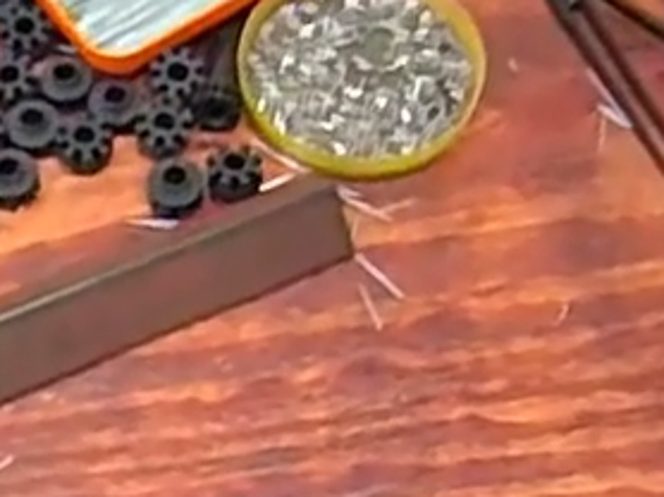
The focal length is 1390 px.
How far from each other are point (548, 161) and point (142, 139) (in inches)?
5.53

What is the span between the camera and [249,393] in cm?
43.9

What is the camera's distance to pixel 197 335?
0.448m

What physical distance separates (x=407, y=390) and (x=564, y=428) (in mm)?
50

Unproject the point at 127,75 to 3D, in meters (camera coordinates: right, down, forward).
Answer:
(-0.071, -0.061, 0.487)

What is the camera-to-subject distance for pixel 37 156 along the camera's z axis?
47.0 cm

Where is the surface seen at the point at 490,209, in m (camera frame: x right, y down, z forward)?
(0.053, -0.013, 0.482)

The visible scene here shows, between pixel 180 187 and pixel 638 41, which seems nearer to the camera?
pixel 180 187

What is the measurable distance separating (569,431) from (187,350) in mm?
122

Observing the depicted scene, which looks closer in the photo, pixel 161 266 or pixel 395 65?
pixel 161 266

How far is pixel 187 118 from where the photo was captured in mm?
480

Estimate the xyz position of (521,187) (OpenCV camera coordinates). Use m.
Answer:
(0.064, -0.020, 0.488)

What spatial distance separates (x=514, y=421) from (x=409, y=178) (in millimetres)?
94

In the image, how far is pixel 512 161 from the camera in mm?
494

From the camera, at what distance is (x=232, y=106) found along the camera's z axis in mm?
480

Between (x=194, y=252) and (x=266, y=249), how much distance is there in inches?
0.93

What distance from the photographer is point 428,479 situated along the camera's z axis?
431 millimetres

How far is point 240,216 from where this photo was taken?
0.465 metres

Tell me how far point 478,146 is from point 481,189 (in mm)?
18

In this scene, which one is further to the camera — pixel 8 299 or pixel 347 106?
pixel 347 106

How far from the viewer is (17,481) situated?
416mm
